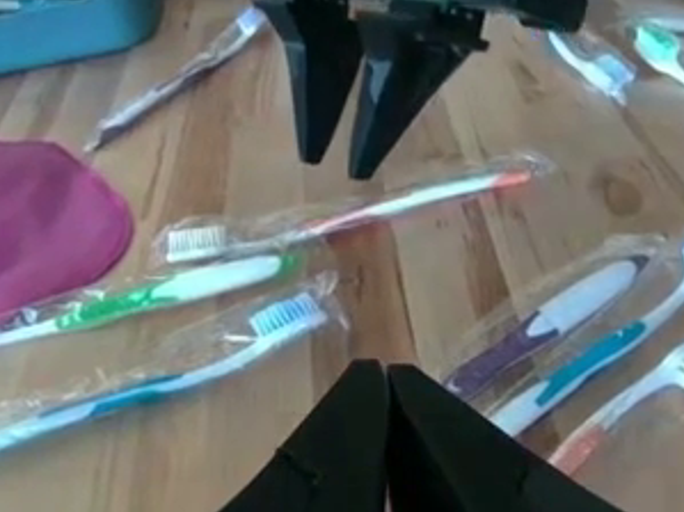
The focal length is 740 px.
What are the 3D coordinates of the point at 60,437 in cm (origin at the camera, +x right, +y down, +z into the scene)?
(-11.7, 7.6, 30.1)

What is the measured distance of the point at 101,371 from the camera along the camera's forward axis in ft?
1.07

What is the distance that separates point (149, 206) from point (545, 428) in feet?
0.84

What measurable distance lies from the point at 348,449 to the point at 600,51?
0.42 metres

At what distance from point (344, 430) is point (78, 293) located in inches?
12.43

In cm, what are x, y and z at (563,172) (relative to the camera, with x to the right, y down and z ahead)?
(11.2, -4.2, 38.0)

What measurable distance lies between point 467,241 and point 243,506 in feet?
0.97

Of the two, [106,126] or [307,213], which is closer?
[307,213]

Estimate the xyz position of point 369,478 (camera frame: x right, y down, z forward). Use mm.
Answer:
(3, 21, 70)

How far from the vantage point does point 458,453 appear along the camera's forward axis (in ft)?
0.25

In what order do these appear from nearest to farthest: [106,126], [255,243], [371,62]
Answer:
1. [371,62]
2. [255,243]
3. [106,126]

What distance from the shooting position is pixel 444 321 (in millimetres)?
316

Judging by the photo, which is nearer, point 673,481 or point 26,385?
point 673,481

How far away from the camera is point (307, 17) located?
0.34 meters

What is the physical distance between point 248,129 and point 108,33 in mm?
194

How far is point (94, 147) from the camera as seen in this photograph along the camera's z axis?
484mm

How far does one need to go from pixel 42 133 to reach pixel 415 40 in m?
0.31

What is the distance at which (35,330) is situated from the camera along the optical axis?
353 mm

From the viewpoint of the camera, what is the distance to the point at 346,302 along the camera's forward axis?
335 mm

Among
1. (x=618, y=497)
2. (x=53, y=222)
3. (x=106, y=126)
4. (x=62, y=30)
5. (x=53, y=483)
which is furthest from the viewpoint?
(x=62, y=30)

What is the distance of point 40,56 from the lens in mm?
591

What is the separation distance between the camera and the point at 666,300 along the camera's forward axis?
0.30m
